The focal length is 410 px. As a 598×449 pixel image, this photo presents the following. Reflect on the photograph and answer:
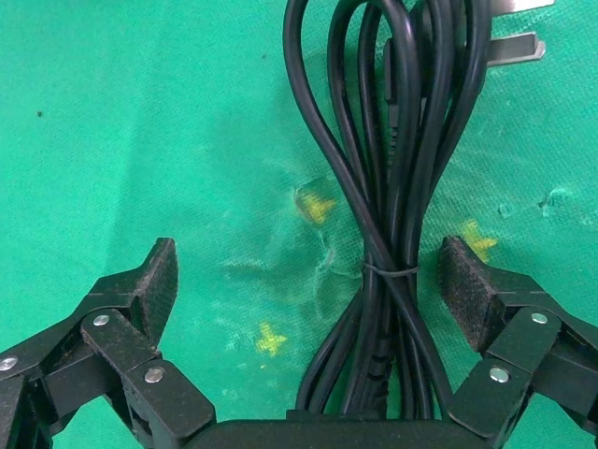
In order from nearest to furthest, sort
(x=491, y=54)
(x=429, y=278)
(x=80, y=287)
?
(x=491, y=54)
(x=429, y=278)
(x=80, y=287)

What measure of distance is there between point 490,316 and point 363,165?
0.202ft

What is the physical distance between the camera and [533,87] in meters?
0.14

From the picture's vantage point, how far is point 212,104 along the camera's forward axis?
0.537ft

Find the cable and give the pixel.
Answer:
[395,187]

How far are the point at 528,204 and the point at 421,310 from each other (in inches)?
2.07

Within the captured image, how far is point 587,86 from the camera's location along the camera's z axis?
0.439 ft

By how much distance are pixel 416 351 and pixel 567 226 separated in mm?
66

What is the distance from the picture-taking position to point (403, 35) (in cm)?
11.4

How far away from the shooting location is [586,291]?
0.14m

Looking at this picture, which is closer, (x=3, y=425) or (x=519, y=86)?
(x=3, y=425)

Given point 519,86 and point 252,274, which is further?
point 252,274

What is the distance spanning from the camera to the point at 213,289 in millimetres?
175

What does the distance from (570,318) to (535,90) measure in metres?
0.07

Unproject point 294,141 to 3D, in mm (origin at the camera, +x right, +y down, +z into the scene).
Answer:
(-2, -32, 158)

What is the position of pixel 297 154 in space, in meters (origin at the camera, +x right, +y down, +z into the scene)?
(-0.001, -0.027, 0.158)

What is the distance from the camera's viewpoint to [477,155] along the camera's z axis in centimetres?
14.4

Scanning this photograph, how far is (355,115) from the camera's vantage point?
0.15m
